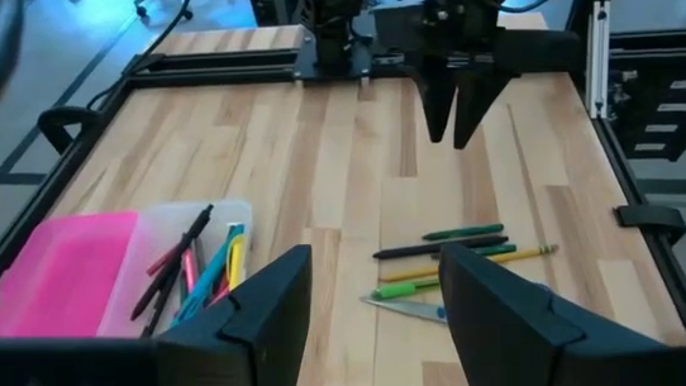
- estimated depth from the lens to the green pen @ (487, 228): 0.45 metres
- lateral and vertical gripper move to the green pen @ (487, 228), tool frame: 0.15 metres right and 0.14 metres down
